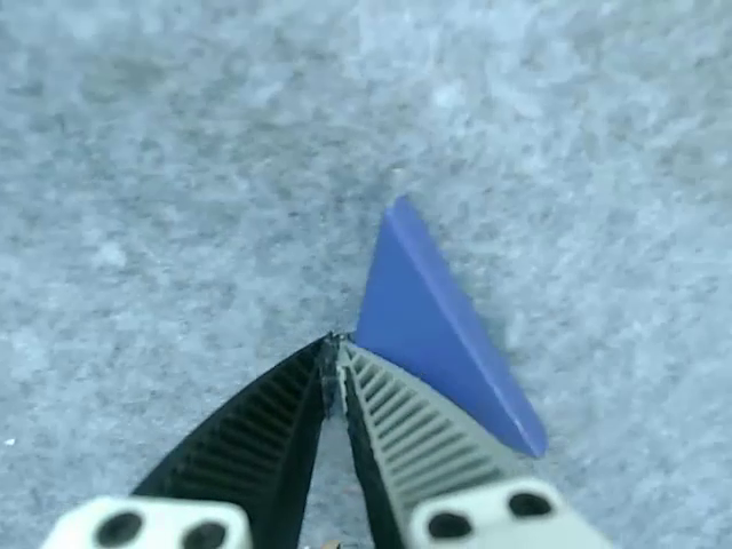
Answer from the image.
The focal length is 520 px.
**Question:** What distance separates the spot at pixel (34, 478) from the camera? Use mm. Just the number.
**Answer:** 154

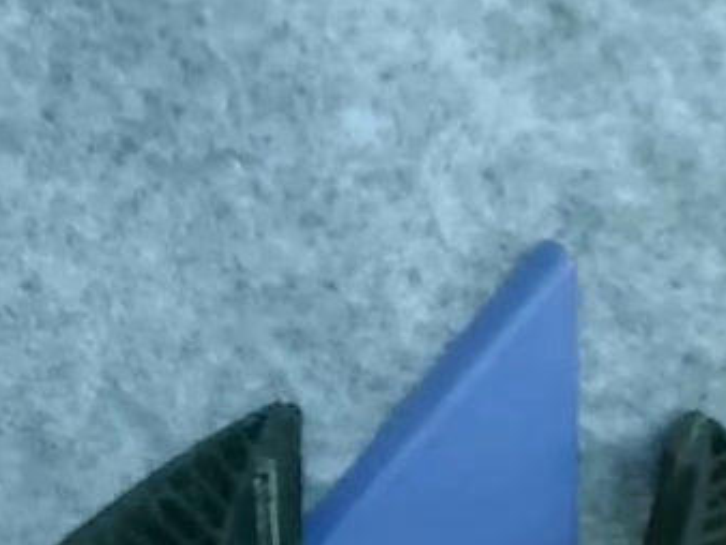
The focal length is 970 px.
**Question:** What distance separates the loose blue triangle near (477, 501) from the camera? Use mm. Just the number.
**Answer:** 118

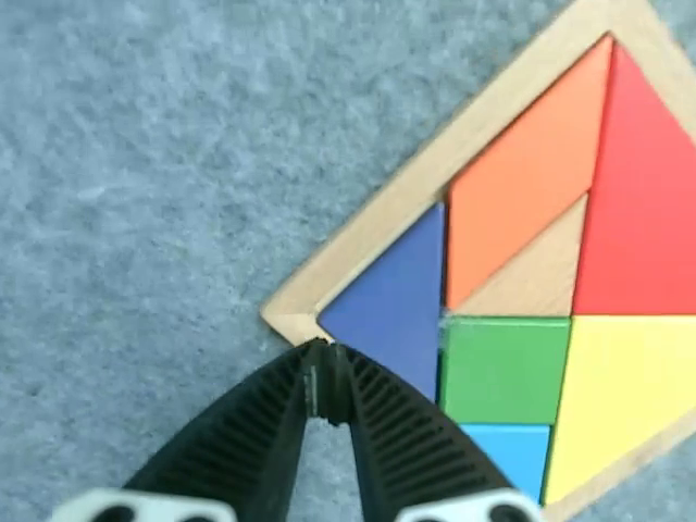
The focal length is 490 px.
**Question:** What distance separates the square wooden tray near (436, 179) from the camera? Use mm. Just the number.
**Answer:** 127

